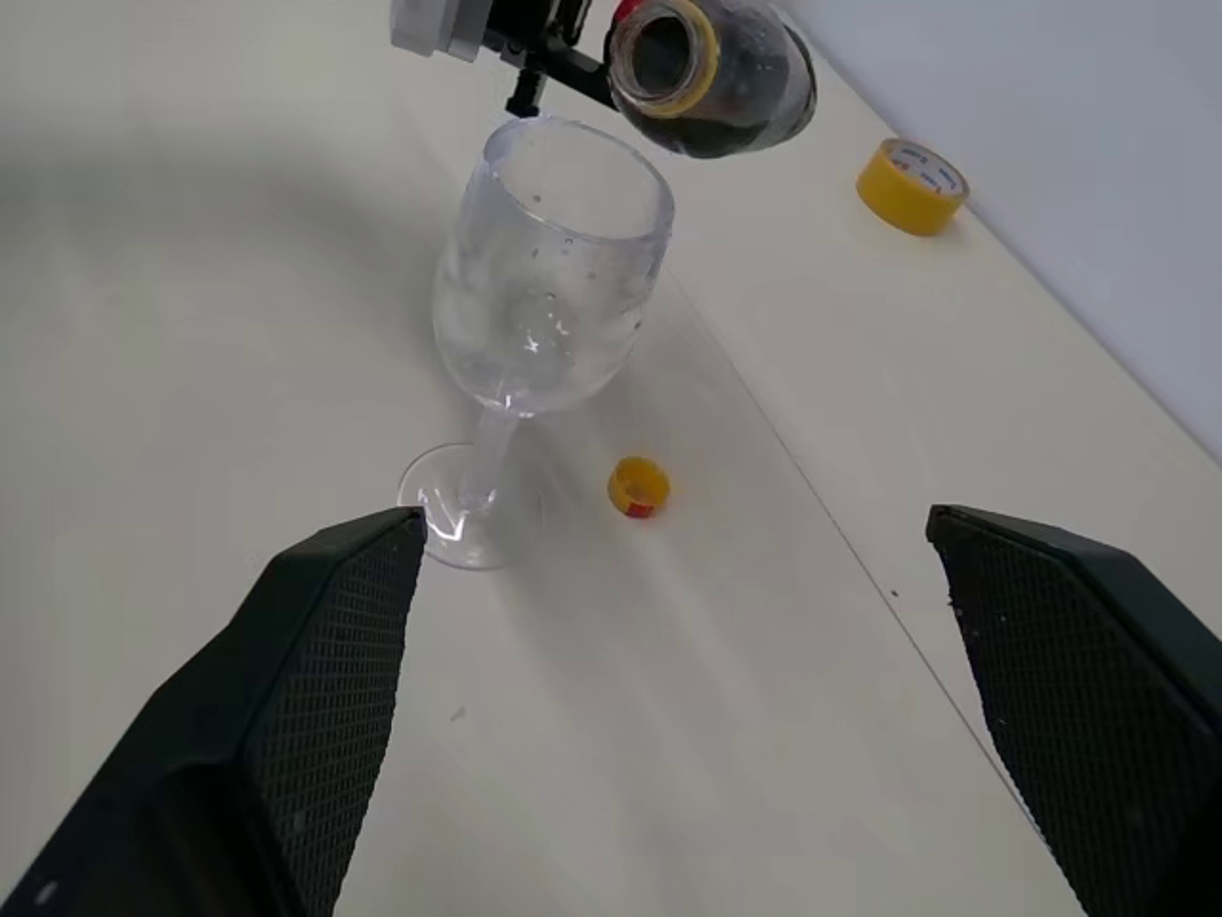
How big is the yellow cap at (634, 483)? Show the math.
Real span ≈ 3.0 cm
Edges: (617, 466), (660, 509)
Span in pixels = sqrt((660 - 617)^2 + (509 - 466)^2) = 61 px
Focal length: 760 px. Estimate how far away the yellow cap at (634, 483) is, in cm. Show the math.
Depth = focal length * real span / span in pixels = 760 * 3.0 / 61 = 37.4 cm
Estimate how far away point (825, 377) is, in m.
0.494
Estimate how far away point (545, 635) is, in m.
0.319
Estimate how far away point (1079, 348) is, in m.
0.634
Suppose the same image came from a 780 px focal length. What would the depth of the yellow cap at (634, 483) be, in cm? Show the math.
Depth = focal length * real span / span in pixels = 780 * 3.0 / 61 = 38.4 cm
